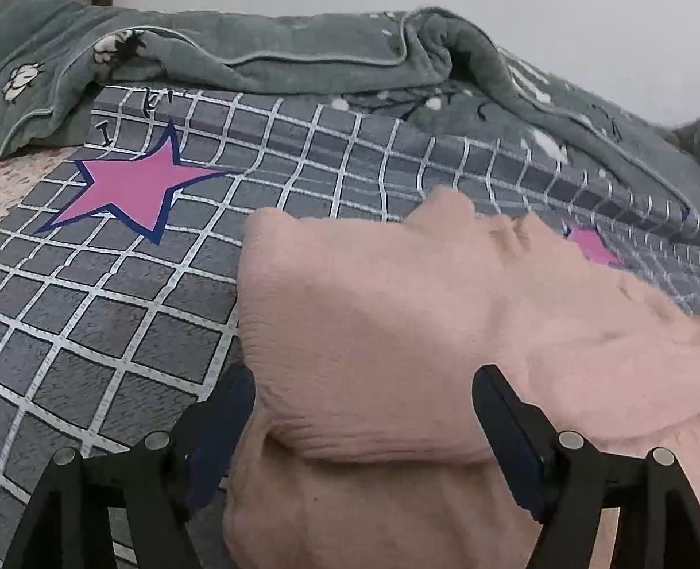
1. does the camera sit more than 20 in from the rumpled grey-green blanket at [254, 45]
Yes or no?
no
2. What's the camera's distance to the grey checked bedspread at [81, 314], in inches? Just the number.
5.8
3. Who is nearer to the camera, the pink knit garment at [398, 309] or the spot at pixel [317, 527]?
spot at pixel [317, 527]
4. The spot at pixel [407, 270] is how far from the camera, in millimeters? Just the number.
210
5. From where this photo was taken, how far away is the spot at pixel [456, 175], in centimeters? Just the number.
36.8
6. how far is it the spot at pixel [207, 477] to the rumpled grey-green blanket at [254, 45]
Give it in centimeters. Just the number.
44.4
